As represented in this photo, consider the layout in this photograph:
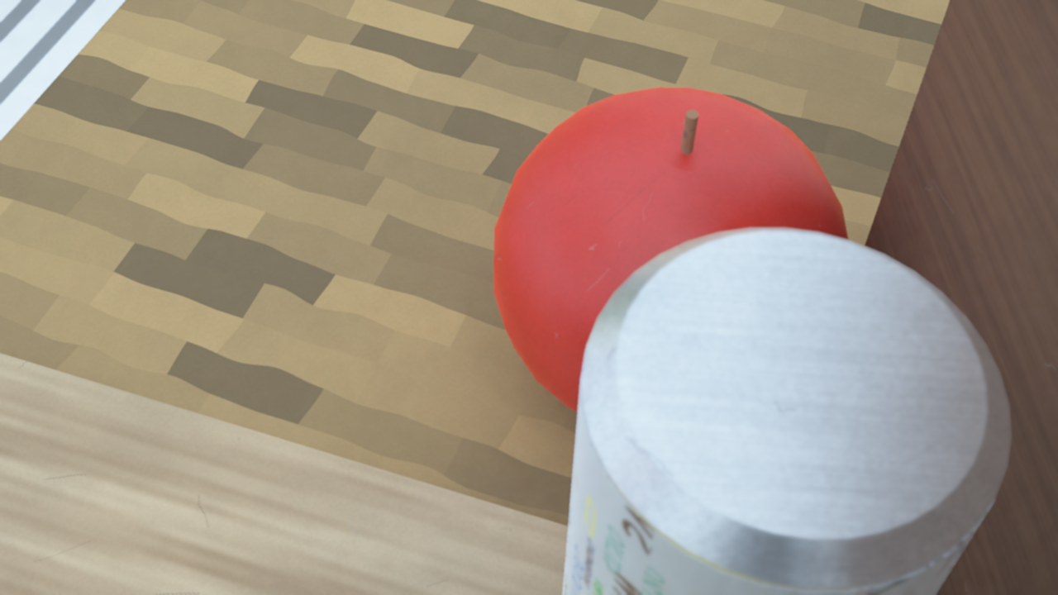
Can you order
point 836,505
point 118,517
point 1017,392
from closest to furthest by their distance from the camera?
1. point 836,505
2. point 1017,392
3. point 118,517

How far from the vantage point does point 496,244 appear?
0.287 m

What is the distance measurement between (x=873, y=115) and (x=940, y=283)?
128 mm

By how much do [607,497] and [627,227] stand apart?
10.8cm

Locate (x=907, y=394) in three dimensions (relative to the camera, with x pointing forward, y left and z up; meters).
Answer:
(0.156, -0.046, -0.012)

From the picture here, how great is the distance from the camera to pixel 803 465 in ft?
0.492

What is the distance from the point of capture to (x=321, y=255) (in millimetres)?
341

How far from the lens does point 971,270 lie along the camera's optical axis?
24.4 cm

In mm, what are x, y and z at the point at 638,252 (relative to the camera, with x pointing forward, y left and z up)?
(256, -22, 9)

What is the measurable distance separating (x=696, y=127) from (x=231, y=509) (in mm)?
135

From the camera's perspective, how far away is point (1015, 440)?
9.10 inches

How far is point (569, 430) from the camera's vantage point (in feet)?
1.017

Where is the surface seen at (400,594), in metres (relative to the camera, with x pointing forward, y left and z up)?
(0.283, 0.028, -0.065)

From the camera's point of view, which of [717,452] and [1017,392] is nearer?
[717,452]

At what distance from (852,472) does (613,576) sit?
36 millimetres

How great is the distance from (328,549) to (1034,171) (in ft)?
0.548

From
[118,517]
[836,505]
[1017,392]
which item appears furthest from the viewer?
[118,517]

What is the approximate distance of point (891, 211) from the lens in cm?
28.3

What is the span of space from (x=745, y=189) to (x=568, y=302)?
4.2cm

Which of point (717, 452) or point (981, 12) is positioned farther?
point (981, 12)

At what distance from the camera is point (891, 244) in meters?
0.285

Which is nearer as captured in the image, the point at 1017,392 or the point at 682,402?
the point at 682,402

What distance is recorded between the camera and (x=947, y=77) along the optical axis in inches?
9.77
